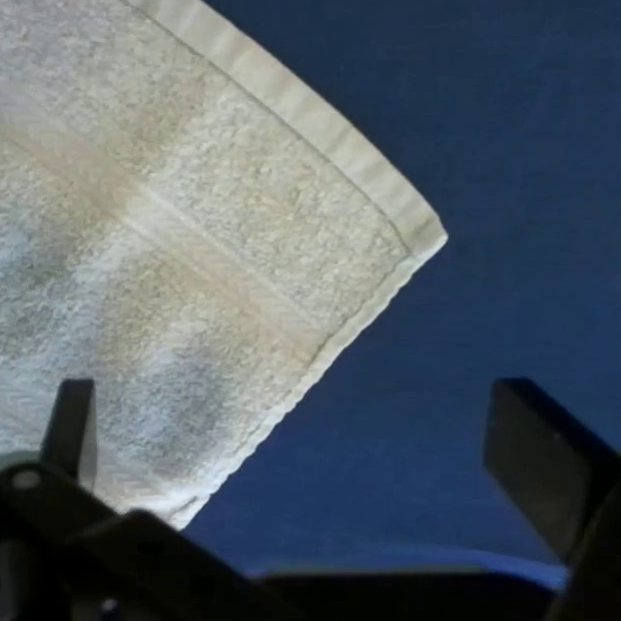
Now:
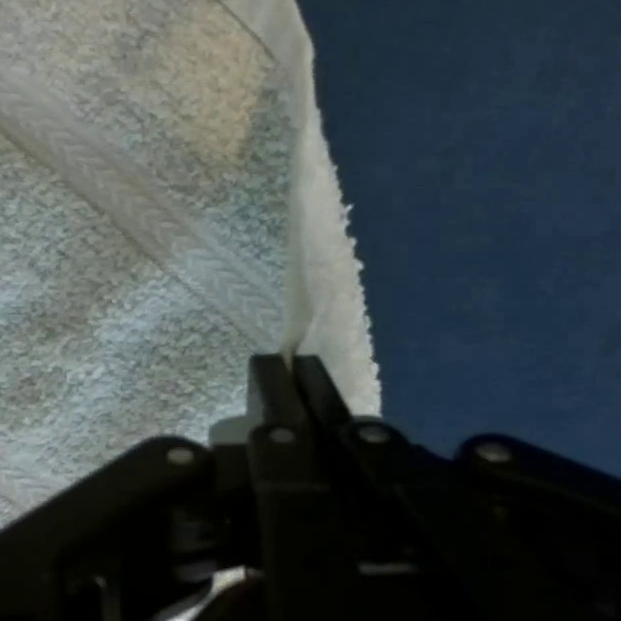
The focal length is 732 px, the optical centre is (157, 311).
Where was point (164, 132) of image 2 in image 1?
[114, 117]
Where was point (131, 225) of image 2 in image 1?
[94, 191]
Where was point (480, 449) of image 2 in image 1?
on the gripper
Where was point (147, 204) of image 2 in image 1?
[105, 174]
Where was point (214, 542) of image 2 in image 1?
on the gripper
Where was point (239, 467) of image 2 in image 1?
on the gripper
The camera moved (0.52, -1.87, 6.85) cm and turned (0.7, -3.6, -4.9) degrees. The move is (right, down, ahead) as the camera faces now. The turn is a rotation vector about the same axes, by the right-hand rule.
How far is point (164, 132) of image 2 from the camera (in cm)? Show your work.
In image 1: (114, 117)
Lens distortion: small
Without the rotation = (114, 117) rotated by (-0.7, 3.6, 4.9) degrees = (176, 126)
Parallax in x = 176 - 164 = 12 px
Pixels from centre = 176 - 157 = 19 px
Depth = (focal length * move right - pixels from centre * move ahead) / parallax = (732 * 0.52 - 19 * 6.85) / 12 = (380.64 - 130.15) / 12 = 250.49 / 12 = 20.9 cm
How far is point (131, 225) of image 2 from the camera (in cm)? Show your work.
In image 1: (94, 191)
Lens distortion: small
Without the rotation = (94, 191) rotated by (-0.7, 3.6, 4.9) degrees = (150, 198)
Parallax in y = 198 - 225 = -27 px
Pixels from centre = 198 - 311 = -113 px
Depth = (focal length * move down - pixels from centre * move ahead) / parallax = (732 * (-1.87) - (-113) * 6.85) / (-27) = (-1368.84 - (-774.05)) / (-27) = -594.79 / (-27) = 22.0 cm
